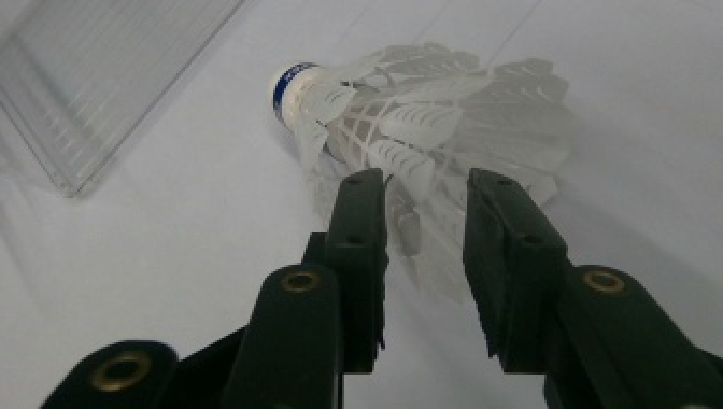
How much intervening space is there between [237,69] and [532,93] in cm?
13.6

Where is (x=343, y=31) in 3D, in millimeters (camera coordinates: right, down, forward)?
(-7, -71, 192)

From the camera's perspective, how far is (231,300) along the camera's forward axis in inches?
6.77

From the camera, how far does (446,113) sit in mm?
118

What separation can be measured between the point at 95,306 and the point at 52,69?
0.146m

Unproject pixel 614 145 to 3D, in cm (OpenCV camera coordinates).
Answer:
(7.6, -1.8, 13.5)

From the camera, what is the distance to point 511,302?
0.241 ft

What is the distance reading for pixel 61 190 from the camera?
22.9cm

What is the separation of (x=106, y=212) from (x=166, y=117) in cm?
4.9

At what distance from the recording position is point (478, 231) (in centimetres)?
9.0

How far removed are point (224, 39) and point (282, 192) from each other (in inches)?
3.48

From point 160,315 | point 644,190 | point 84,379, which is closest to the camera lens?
point 84,379

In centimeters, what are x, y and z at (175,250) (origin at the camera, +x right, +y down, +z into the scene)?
(-7.3, 1.8, 19.0)

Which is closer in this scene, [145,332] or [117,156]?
[145,332]

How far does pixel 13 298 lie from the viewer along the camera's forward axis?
219mm

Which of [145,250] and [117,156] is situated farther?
[117,156]

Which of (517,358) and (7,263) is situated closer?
(517,358)

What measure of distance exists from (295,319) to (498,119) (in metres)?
0.086

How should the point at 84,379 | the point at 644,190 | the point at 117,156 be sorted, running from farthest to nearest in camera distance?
1. the point at 117,156
2. the point at 644,190
3. the point at 84,379

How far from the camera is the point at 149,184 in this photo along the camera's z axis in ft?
0.679

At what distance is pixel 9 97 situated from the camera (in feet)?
0.893

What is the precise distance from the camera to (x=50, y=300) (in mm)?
209

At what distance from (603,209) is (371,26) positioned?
0.113 metres
